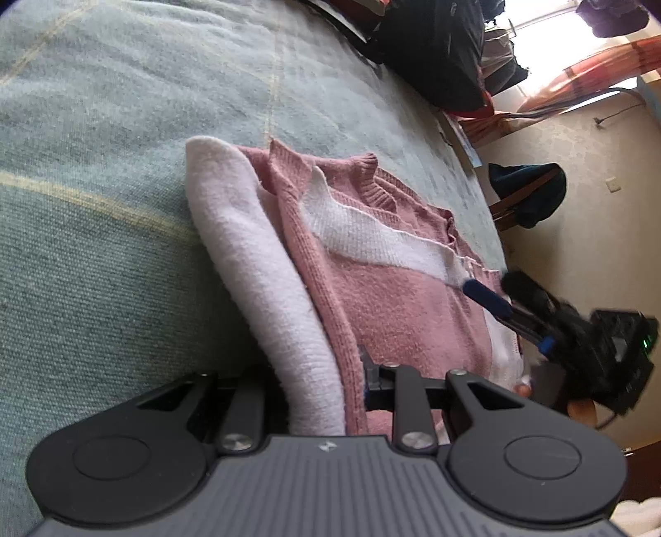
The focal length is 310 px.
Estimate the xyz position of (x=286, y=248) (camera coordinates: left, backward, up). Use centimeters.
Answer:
(1.5, -11.8, 1.2)

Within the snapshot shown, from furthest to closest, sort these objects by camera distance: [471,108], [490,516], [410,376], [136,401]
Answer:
[471,108], [410,376], [136,401], [490,516]

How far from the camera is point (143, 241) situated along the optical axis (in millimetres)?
101

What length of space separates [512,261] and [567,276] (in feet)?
1.228

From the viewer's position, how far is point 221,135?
0.483ft

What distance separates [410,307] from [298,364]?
124mm

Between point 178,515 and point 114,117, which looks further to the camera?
point 114,117

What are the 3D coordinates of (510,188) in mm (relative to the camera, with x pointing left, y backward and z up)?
(-895, -1272, 445)

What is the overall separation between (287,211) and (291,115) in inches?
4.94

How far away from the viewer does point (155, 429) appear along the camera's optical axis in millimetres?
60

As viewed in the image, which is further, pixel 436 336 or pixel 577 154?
pixel 577 154

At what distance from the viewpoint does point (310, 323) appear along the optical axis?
0.101 m

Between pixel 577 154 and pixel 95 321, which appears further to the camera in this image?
pixel 577 154

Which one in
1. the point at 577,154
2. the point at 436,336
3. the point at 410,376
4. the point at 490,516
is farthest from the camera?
the point at 577,154

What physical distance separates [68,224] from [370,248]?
6.41 inches

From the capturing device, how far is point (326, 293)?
11.0 centimetres

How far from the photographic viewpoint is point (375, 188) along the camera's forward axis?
0.240 m

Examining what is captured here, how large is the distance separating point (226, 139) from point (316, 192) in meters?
0.059

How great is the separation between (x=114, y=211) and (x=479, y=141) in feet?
7.798

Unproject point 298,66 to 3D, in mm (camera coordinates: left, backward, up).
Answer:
(27, -246, 207)

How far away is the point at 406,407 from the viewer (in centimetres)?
7.6

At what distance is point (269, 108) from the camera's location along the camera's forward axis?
0.617 ft

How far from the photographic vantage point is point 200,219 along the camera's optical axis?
0.322ft
